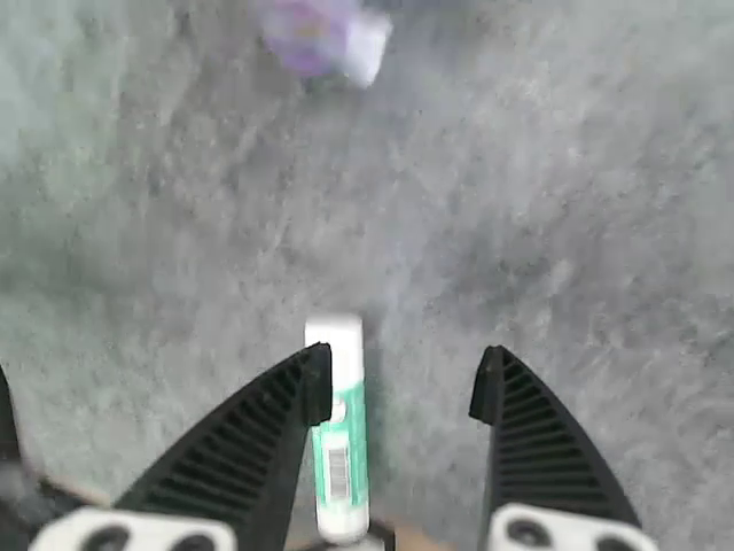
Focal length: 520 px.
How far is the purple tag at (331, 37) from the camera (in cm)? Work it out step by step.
Actual size ≈ 4.2 cm
Edge pixels: (261, 23), (384, 48)
Size in pixels = √((384 − 261)² + (48 − 23)²) = 126 px
Distance from the camera = focal length × actual size / size in pixels = 520 × 4.2 / 126 = 17.3 cm
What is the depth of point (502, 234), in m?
0.18
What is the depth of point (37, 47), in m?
0.18
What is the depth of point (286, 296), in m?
0.19
